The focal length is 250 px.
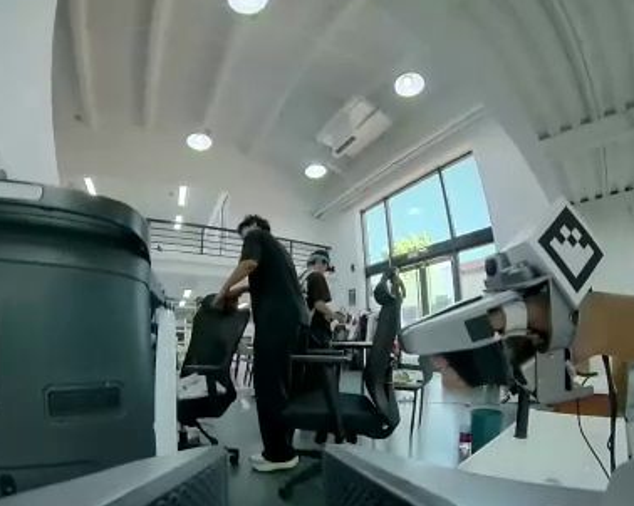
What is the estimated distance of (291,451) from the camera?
113.1 cm

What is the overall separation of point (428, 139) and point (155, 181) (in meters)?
5.704

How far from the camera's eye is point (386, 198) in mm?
6459

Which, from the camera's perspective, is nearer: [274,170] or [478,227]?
[478,227]

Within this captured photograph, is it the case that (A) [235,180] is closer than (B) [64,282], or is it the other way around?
(B) [64,282]

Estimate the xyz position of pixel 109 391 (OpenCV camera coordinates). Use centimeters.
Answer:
(-31.7, 19.5, 26.8)

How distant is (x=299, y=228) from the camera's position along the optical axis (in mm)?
6805

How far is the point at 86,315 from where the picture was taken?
11.03 inches

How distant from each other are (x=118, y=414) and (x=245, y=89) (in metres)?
5.710

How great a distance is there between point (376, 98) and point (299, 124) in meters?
1.697

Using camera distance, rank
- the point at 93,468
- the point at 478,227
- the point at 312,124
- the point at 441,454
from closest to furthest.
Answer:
the point at 93,468
the point at 441,454
the point at 478,227
the point at 312,124

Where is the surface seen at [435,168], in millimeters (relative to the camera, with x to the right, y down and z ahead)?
(2508, -1875, 5389)

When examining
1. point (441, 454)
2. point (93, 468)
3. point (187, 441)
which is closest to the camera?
point (93, 468)

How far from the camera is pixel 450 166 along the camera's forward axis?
5204 mm

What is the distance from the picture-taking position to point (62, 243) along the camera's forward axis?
0.920 feet

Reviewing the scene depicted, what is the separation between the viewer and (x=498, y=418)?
1.117 meters

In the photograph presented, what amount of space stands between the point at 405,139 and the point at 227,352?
5.546 metres

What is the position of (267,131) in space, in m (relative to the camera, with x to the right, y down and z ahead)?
(-1.040, -2.782, 5.657)

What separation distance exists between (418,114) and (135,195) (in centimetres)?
618.9

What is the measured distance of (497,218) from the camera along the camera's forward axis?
407.2 centimetres

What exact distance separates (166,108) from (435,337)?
648.5cm

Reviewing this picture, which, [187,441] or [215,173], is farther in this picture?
[215,173]

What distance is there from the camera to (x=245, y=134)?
18.623ft
